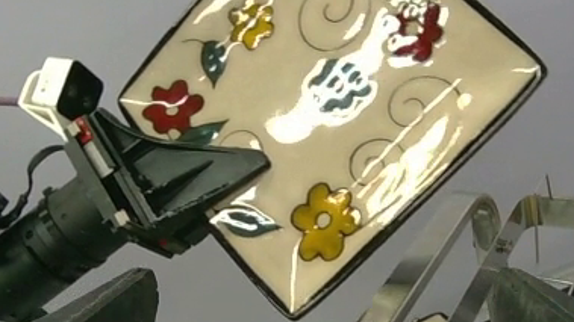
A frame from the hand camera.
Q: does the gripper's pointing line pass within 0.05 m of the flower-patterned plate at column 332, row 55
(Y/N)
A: N
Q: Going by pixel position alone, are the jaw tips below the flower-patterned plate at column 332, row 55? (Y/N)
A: Y
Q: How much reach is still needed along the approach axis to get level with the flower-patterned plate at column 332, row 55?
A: Around 23.4 cm
